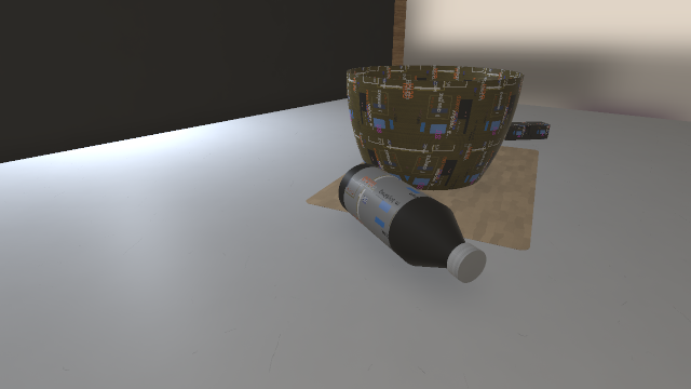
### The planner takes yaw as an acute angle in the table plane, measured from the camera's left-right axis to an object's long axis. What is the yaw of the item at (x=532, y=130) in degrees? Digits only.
8

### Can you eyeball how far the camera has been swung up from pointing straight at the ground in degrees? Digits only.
67

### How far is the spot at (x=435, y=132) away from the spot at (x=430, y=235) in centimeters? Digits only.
19

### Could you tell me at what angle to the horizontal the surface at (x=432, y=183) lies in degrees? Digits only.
65

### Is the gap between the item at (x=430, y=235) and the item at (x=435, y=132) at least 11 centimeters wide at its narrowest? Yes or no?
No.

